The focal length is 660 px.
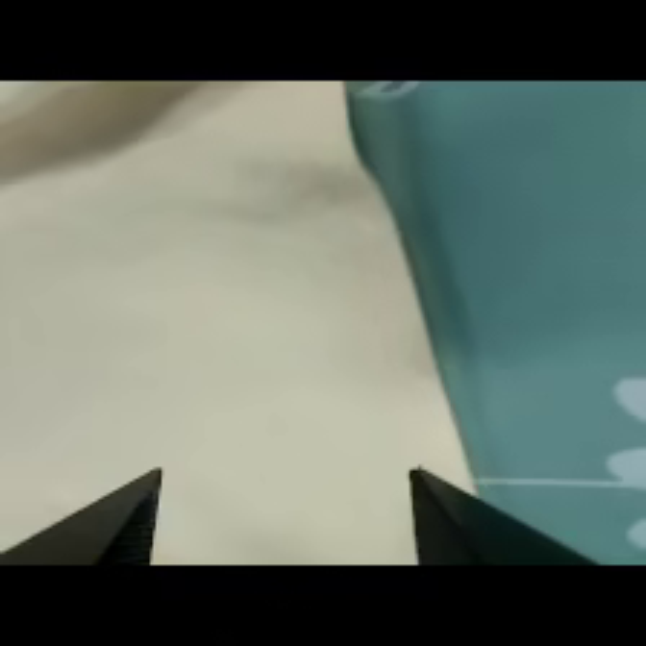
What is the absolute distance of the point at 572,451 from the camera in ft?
0.579

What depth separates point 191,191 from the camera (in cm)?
21.5

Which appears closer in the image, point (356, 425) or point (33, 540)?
point (33, 540)

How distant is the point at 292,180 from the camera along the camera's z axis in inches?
7.62

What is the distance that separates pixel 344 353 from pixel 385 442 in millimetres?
33

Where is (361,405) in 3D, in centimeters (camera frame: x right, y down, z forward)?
(2.6, 1.5, 21.4)

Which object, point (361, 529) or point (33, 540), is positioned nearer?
point (33, 540)

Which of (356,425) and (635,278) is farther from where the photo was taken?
(356,425)

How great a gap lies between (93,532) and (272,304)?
0.098 m

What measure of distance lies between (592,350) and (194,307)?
13.0 centimetres

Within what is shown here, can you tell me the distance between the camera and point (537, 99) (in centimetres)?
14.7

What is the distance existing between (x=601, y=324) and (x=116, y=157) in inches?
6.30

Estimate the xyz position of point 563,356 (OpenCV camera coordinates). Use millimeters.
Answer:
(71, -1, 167)

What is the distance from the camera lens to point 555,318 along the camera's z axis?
0.540 ft

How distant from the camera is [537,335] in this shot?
0.169 meters

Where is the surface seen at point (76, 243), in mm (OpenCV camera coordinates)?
(-78, -44, 252)

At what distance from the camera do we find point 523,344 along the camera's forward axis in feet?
0.566

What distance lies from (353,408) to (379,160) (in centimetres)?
8.0

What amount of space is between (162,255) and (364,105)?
3.67 inches

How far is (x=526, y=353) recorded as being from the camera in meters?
0.173

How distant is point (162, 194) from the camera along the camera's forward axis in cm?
22.1
